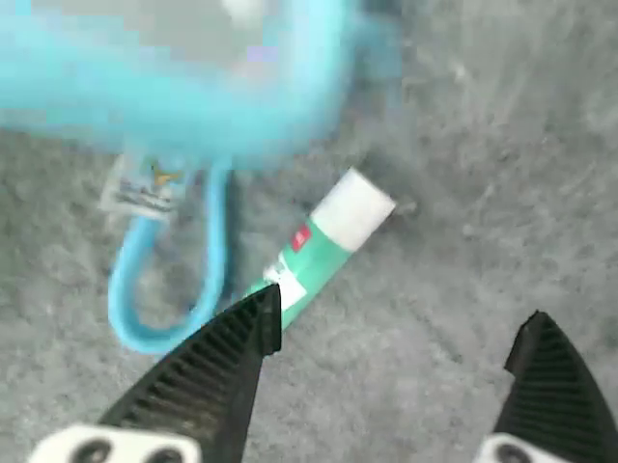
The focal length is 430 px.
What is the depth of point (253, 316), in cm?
11.7
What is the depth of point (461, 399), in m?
0.182
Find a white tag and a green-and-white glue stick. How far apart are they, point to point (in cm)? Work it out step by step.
White tag: at (138, 188), depth: about 15.8 cm
Green-and-white glue stick: at (354, 207), depth: about 14.4 cm
Difference in the image plane: about 7.7 cm
Depth difference = 15.8 - 14.4 = 1.4 cm
Total distance = sqrt(difference in the image plane^2 + depth difference^2) = sqrt(7.7^2 + 1.4^2) = 7.8 cm
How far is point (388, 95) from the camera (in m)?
0.149
